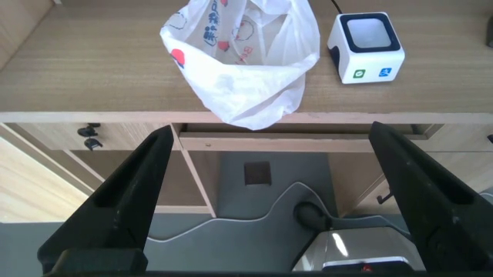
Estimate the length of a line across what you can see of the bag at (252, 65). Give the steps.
True size ≈ 22.0 cm
Endpoints: (178, 65), (313, 65)
Apparent size = 313 − 178 = 135 px
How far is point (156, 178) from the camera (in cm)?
11.3
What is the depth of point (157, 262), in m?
0.93
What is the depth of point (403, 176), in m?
0.10
